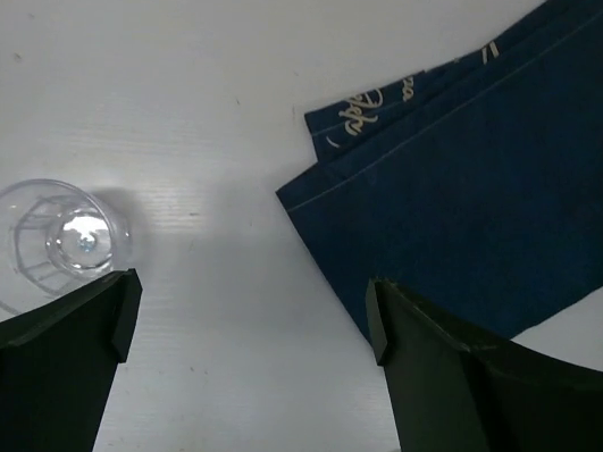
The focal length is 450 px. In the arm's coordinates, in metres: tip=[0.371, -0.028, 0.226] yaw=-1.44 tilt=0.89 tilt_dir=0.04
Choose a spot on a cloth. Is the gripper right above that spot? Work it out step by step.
Cloth: pixel (478, 197)
Going straight down, the gripper lands at: (230, 257)
Offset right in the picture: about 0.207 m
Offset up in the picture: about 0.051 m
Picture right, in the arm's axes = (cos(yaw), sin(yaw)) = (cos(-1.44), sin(-1.44)) = (0.130, -0.991)
Picture up, in the arm's axes = (-sin(yaw), cos(yaw)) = (0.991, 0.130)
Move = offset right * picture right + offset up * picture up = 0.207 * (0.130, -0.991) + 0.051 * (0.991, 0.130) = (0.077, -0.199) m
Target = tip + move = (0.371, -0.028) + (0.077, -0.199) = (0.448, -0.227) m
Distance to move = sqrt(0.077^2 + (-0.199)^2) = 0.213 m
Lined up (within 0.02 m)? 0.213 >= 0.02, so no
